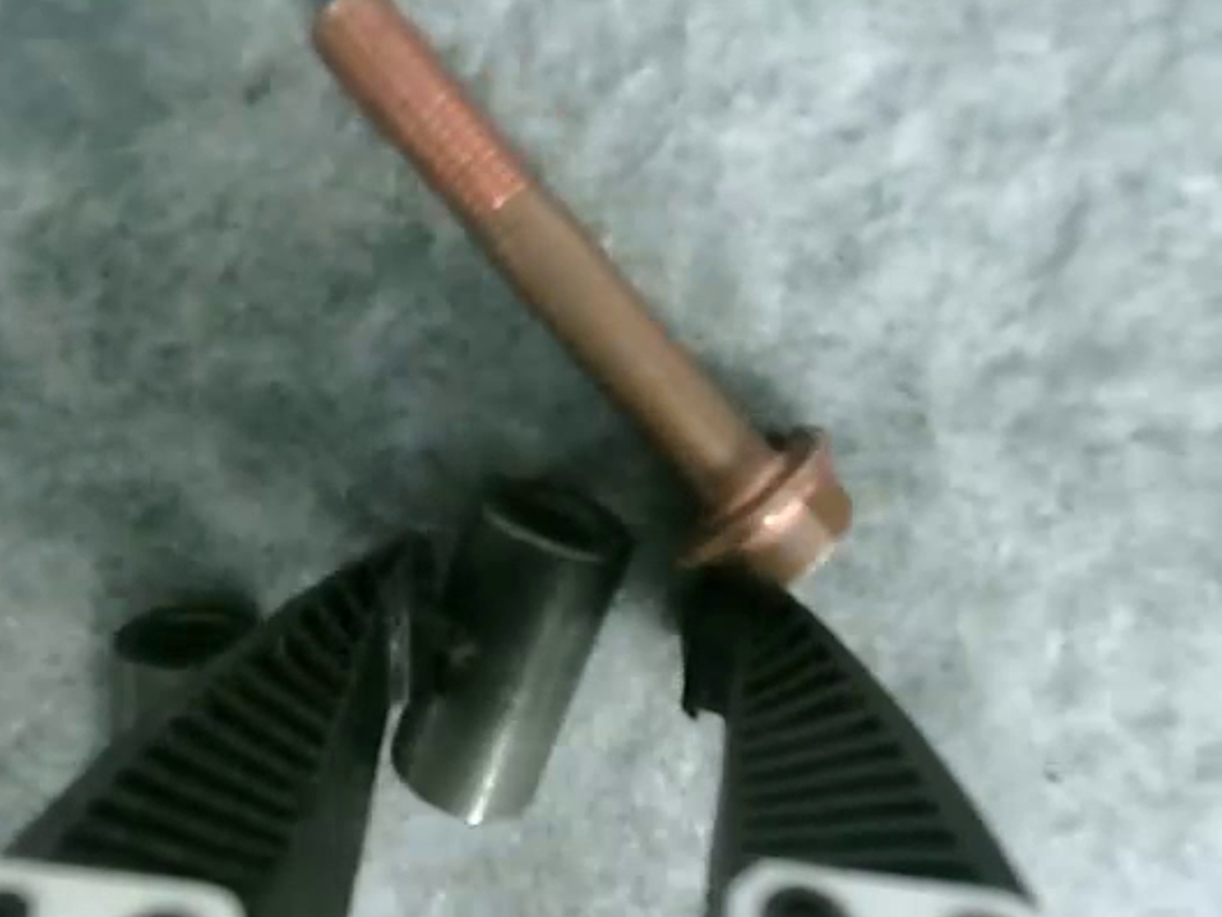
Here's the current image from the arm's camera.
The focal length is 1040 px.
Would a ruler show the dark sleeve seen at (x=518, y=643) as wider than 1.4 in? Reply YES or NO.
NO.
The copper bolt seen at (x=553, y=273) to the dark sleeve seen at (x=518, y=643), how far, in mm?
42 mm.
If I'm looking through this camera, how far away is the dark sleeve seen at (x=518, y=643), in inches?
4.5 in.
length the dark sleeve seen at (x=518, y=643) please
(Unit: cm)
3.9 cm.
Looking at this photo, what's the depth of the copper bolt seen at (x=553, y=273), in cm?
12.0 cm.
